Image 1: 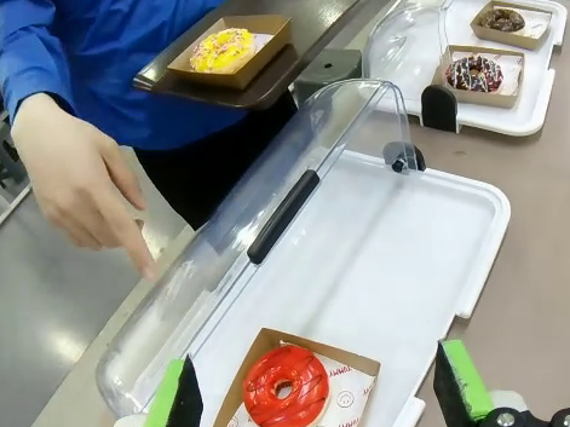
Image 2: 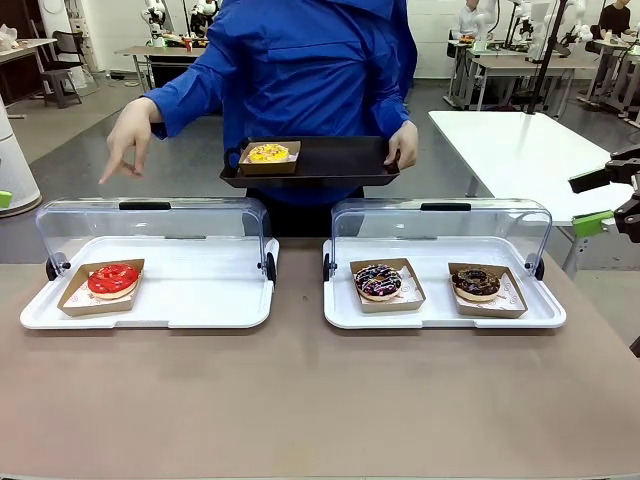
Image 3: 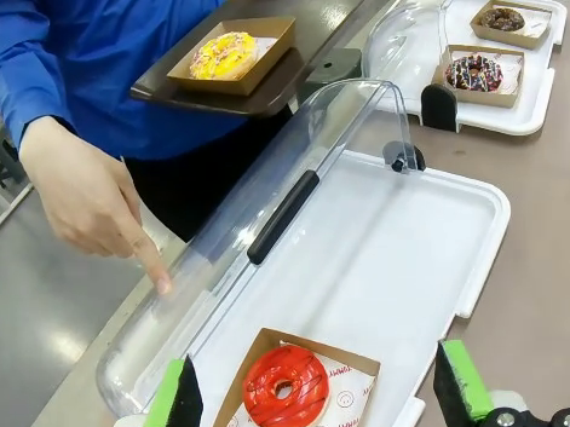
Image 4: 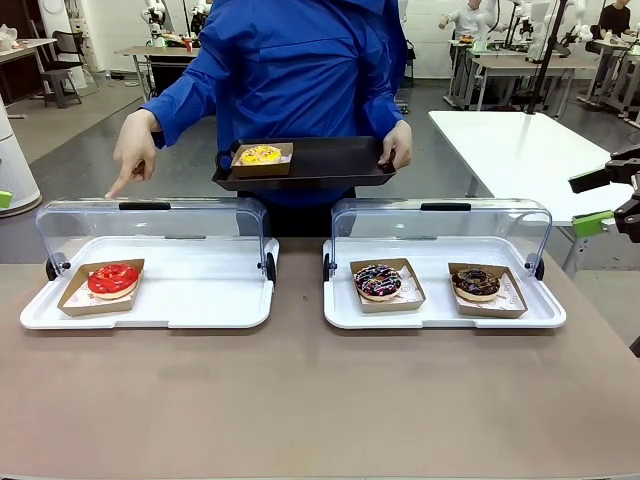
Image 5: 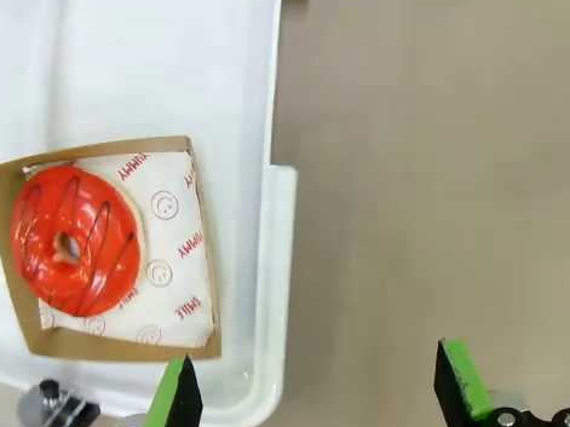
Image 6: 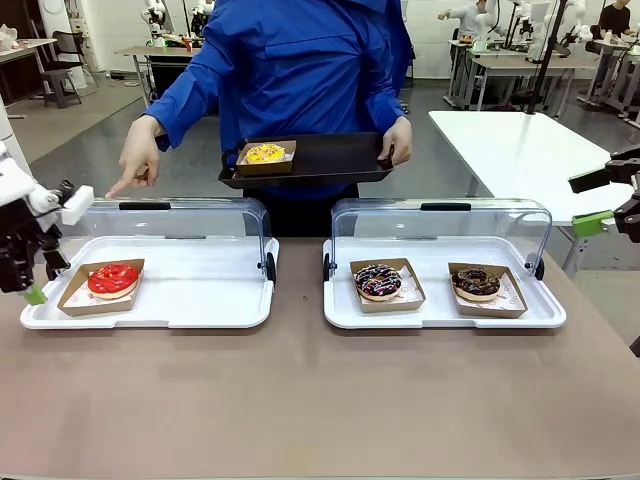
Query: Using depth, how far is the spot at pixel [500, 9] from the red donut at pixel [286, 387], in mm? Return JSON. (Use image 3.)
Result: {"value_mm": 793}
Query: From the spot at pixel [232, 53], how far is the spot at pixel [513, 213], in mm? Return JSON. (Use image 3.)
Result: {"value_mm": 404}
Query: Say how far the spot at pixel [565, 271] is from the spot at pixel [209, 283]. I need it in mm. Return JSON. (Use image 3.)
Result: {"value_mm": 392}
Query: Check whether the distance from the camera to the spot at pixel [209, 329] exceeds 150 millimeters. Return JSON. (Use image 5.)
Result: {"value": true}
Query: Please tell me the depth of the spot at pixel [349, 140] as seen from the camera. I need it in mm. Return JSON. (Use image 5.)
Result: {"value_mm": 259}
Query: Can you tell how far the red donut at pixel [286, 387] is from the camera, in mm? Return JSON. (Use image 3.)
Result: {"value_mm": 433}
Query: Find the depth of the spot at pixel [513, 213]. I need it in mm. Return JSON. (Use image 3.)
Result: {"value_mm": 502}
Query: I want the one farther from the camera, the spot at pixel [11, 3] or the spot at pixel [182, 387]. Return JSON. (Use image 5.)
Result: {"value": "spot at pixel [11, 3]"}
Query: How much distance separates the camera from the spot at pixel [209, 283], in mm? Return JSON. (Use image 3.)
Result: {"value_mm": 353}
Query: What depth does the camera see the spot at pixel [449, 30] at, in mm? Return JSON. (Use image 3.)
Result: {"value_mm": 780}
